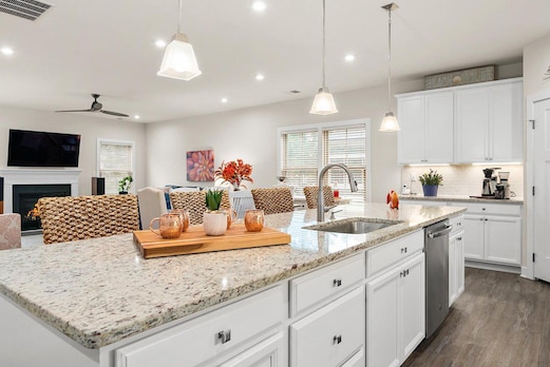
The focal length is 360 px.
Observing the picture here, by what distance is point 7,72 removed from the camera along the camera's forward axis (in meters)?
5.20

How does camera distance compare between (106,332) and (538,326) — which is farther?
(538,326)

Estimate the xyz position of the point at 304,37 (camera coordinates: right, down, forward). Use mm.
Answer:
(326, -1597, 3911)

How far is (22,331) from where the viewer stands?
3.31ft

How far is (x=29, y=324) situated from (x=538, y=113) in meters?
4.85

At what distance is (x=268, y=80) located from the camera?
5.64m

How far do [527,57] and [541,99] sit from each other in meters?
0.58

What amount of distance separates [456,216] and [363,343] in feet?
6.21

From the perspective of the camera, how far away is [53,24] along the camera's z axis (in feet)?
11.9

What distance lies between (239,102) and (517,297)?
18.7ft

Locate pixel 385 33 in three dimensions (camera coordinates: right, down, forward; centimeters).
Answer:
(118, -159, 376)

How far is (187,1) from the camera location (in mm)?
3144

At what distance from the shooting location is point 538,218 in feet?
12.9

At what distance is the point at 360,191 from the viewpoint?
6239 mm

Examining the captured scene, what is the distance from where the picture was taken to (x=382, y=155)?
5.88 m

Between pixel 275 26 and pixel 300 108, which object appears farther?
pixel 300 108

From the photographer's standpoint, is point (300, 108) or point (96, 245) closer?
point (96, 245)

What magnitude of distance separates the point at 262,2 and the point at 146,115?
634 centimetres

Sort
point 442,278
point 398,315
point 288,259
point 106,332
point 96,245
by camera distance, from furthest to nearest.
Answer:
point 442,278 → point 398,315 → point 96,245 → point 288,259 → point 106,332

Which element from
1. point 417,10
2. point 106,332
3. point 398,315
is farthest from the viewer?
point 417,10

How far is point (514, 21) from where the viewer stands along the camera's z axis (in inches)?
137

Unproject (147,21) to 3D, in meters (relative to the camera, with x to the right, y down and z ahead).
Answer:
(-1.25, -1.59, 3.56)

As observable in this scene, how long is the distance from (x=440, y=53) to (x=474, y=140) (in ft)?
4.18
